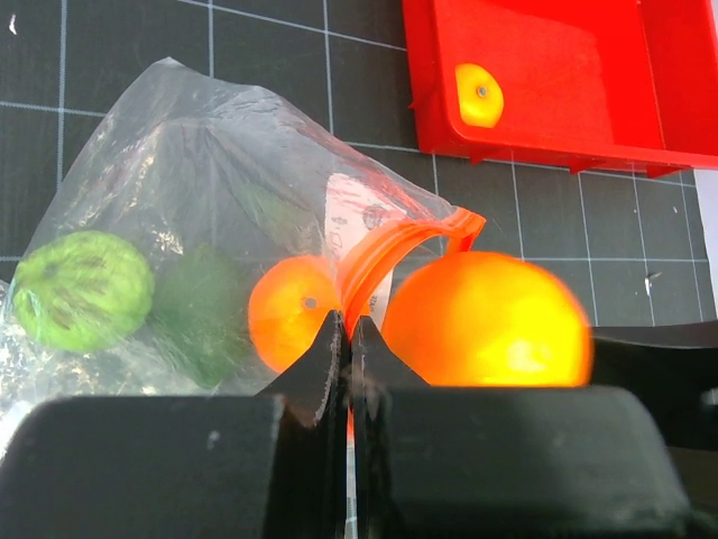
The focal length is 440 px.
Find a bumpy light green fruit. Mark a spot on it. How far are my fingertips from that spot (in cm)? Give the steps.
Where the fingertips would meet: at (350, 326), depth ≈ 14.9 cm
Bumpy light green fruit: at (85, 285), depth ≈ 28.6 cm
Ahead = object depth − fingertip depth = 28.6 − 14.9 = 13.7 cm
Right of the fingertips ≈ -17.6 cm
Down from the fingertips ≈ -0.9 cm
Straight-line distance = √(ahead² + right² + down²) = √(13.7² + (-17.6)² + (-0.9)²) = 22.3 cm
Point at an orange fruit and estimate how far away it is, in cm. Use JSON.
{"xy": [477, 319], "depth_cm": 14.2}
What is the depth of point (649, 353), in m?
0.179
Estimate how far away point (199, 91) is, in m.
0.351
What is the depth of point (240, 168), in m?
0.338
